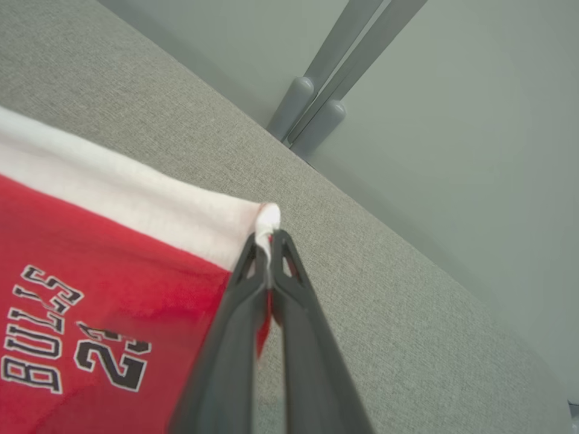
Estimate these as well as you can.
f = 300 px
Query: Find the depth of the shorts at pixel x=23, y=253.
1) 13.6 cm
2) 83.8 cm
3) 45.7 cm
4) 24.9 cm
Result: 1) 13.6 cm
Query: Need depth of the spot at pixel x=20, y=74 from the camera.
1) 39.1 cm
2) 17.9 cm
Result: 2) 17.9 cm
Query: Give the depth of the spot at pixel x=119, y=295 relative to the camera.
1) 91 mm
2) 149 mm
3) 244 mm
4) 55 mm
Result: 2) 149 mm
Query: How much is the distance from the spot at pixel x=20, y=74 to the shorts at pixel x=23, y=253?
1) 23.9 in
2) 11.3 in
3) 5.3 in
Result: 3) 5.3 in
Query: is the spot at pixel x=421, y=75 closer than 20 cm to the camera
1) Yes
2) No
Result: 2) No
